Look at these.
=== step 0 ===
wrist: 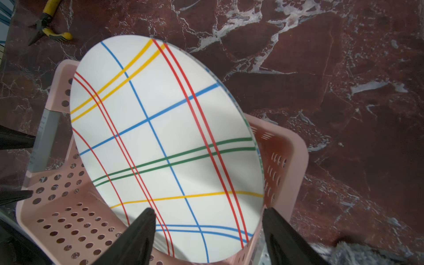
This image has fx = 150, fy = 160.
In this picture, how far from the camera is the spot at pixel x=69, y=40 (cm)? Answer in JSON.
{"estimate_cm": 30.9}
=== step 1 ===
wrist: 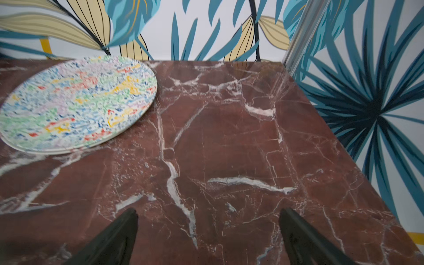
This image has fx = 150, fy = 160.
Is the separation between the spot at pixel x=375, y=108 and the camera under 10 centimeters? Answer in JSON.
{"estimate": false}
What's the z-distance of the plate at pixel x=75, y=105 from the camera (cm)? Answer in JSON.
{"estimate_cm": 28.2}
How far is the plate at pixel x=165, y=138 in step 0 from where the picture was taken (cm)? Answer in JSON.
{"estimate_cm": 13.5}
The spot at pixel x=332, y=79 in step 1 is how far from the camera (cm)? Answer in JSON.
{"estimate_cm": 34.6}
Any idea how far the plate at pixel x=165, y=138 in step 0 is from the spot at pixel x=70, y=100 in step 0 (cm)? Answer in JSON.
{"estimate_cm": 14.8}
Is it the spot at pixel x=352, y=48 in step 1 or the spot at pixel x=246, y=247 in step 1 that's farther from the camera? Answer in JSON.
{"estimate": "spot at pixel x=352, y=48 in step 1"}
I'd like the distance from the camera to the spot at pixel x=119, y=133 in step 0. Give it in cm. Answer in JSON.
{"estimate_cm": 16.4}
